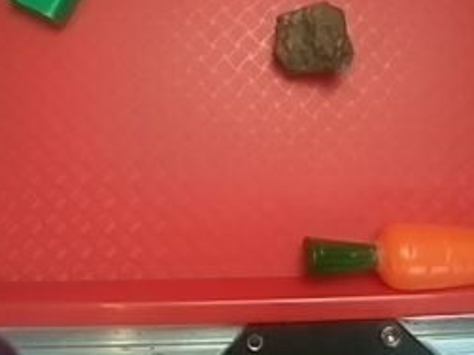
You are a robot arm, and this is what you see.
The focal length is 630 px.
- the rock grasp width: 0.035 meters
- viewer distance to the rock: 0.286 meters
